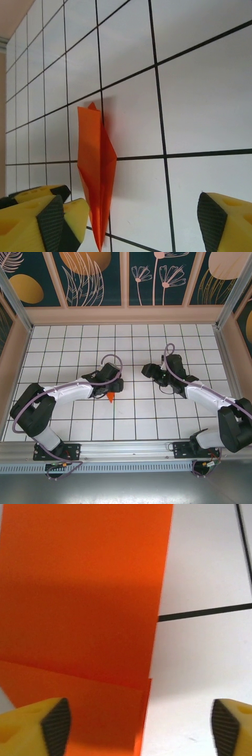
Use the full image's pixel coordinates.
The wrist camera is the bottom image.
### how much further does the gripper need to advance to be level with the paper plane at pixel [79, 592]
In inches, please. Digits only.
2.5

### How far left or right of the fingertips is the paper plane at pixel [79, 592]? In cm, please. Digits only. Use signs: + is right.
-3.6

